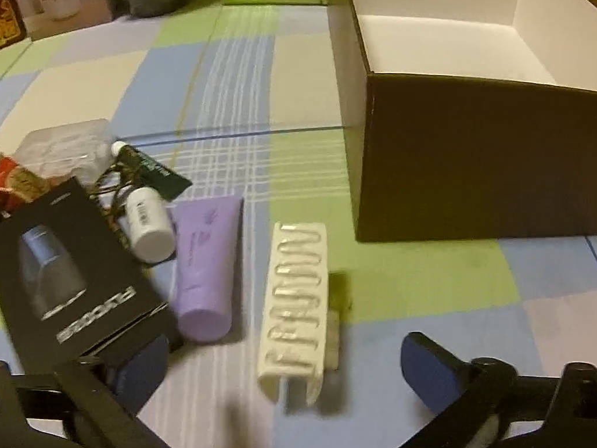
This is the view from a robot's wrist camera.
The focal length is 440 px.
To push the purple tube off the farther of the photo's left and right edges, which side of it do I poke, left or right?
left
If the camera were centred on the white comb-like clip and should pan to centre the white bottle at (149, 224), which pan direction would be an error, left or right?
right
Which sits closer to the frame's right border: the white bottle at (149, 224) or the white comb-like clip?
the white comb-like clip
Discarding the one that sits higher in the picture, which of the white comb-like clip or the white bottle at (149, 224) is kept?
the white comb-like clip
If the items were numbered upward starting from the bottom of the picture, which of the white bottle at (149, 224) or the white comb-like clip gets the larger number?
the white bottle
